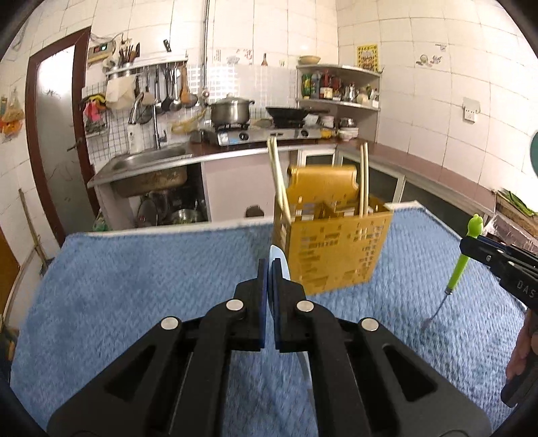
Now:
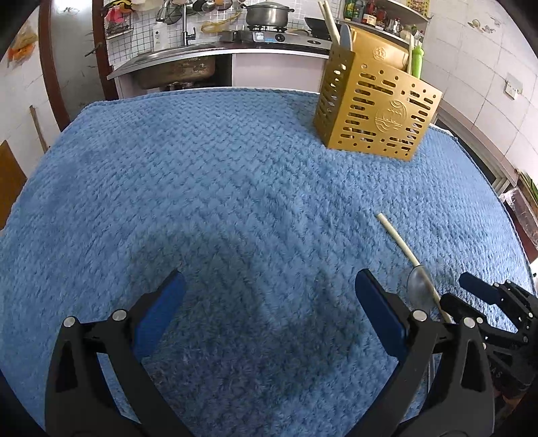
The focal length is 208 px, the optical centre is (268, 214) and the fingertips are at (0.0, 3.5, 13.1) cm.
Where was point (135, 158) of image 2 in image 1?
[122, 321]
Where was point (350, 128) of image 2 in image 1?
[302, 281]
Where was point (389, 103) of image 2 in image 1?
[335, 251]
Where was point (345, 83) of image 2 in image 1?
[288, 250]
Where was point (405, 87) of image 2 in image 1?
[350, 229]
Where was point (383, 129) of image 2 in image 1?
[335, 270]
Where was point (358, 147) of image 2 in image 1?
[313, 291]
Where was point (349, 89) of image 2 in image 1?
[292, 255]
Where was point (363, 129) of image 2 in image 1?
[314, 278]
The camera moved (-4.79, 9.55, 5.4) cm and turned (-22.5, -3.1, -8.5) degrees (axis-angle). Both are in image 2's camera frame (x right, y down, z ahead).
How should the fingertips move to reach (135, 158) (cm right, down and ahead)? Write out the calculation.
Same point in image 1: (122, 321)
Lens distortion: too large to triangulate
Depth by eye: about 20.9 cm
Right of the camera: about -16.3 cm
Down from the camera: about -6.9 cm
From the fingertips = (right, down, depth) - fingertips = (-16.3, -6.9, 20.9) - (0.0, 3.5, 13.1) = (-16.3, -10.4, 7.8) cm
Between the fingers? no
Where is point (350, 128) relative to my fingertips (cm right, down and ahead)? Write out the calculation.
Same point in image 1: (302, 281)
Lens distortion: too large to triangulate
Depth by eye: about 22.9 cm
Right of the camera: about 10.3 cm
Down from the camera: about -10.7 cm
From the fingertips = (right, down, depth) - fingertips = (10.3, -10.7, 22.9) - (0.0, 3.5, 13.1) = (10.3, -14.2, 9.8) cm
Between the fingers? no
